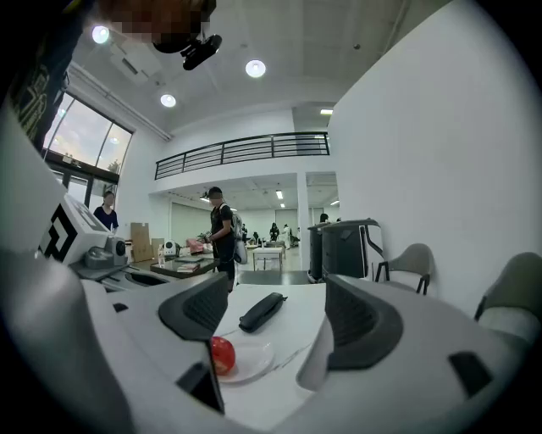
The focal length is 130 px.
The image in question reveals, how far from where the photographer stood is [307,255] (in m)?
2.79

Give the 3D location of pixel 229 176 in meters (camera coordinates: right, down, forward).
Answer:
(-1.189, -0.967, 3.225)

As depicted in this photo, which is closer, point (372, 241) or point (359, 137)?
point (372, 241)

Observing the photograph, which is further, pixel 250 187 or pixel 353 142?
pixel 250 187

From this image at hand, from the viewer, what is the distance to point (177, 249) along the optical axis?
2.78m

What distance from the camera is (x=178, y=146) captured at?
3.82 m

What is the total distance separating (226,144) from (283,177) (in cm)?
205.2

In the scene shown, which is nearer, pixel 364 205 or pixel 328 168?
pixel 364 205

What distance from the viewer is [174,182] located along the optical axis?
3472 mm

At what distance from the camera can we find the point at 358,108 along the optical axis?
145.8 centimetres

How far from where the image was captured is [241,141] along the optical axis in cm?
345.7

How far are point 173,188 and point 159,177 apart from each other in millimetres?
1201

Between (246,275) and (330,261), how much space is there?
2.07 metres

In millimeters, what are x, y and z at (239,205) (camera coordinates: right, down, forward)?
(-1841, -394, 6494)

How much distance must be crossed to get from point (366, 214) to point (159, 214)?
644.0 centimetres

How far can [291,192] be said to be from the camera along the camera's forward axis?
17.314ft

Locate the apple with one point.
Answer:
(223, 354)

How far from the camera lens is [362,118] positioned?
1432 millimetres
